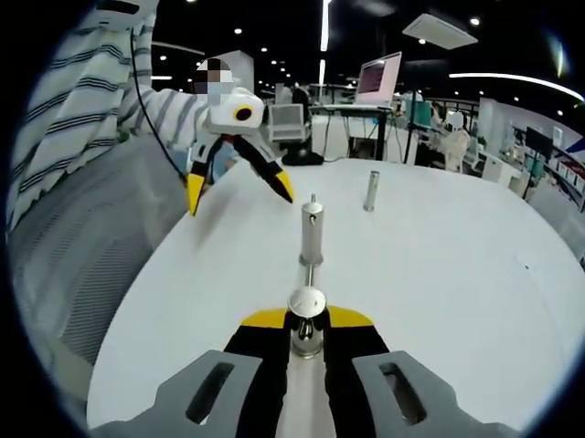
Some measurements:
Measured from the camera, the point at (x=321, y=276) is 18.5 cm away.
The camera sees the point at (x=427, y=117) at a depth of 127.1 cm.
From the lens, the point at (x=448, y=191) is about 38.3 cm away.
The point at (x=323, y=278) has a depth from the camera of 18.2 cm.
